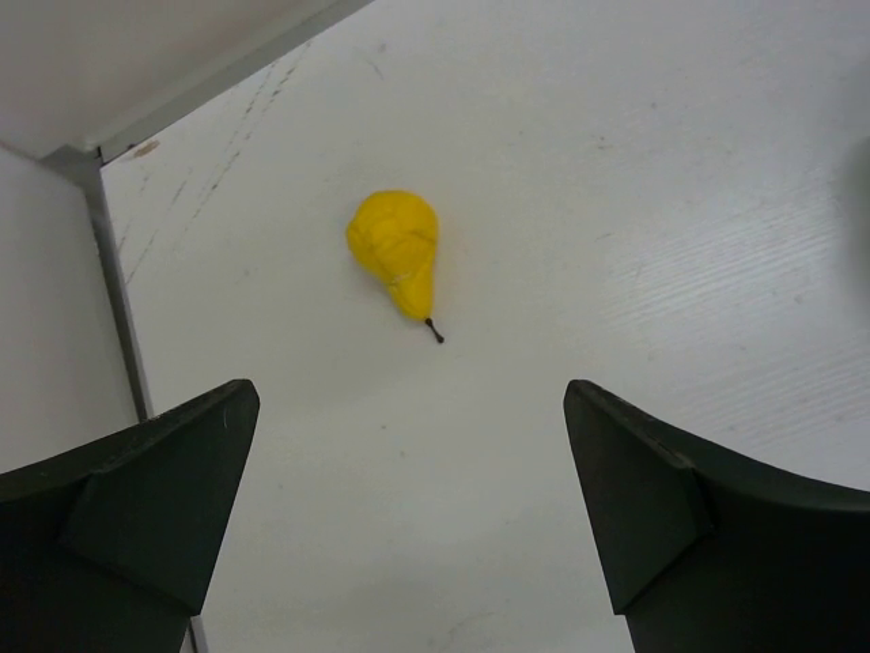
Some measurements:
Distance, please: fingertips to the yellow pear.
It measures 22.4 cm.
